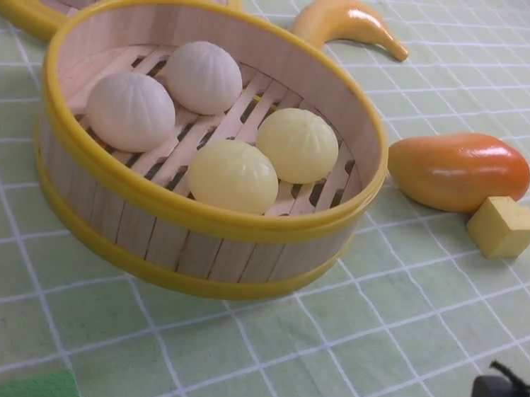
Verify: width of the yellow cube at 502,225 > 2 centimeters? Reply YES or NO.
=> YES.
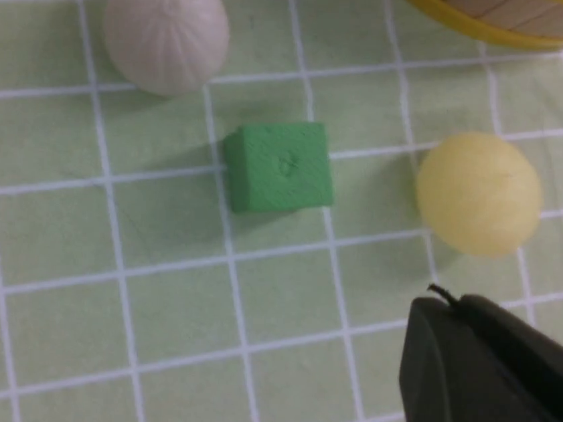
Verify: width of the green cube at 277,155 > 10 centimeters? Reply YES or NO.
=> NO.
